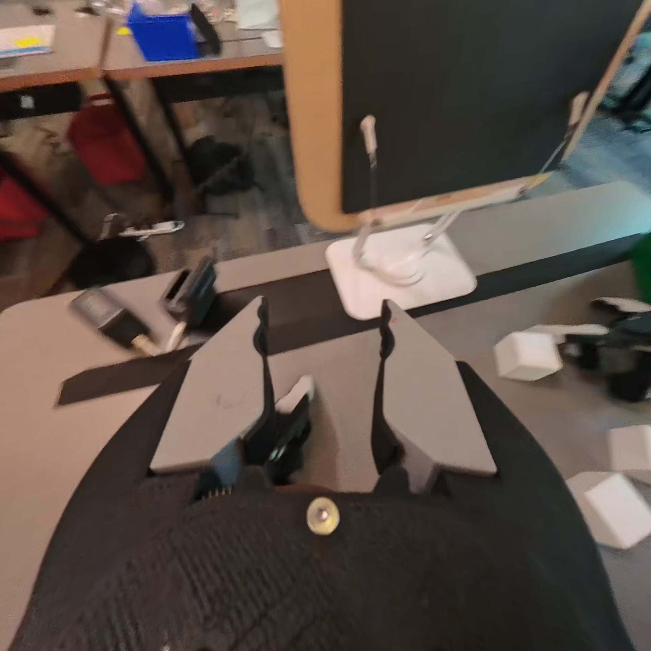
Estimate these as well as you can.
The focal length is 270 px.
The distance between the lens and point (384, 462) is 78 mm.
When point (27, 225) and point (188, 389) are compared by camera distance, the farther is point (27, 225).
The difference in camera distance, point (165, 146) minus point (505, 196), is 1662 mm.
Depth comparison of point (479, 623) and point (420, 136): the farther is point (420, 136).
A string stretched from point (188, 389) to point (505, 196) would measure 397 mm.
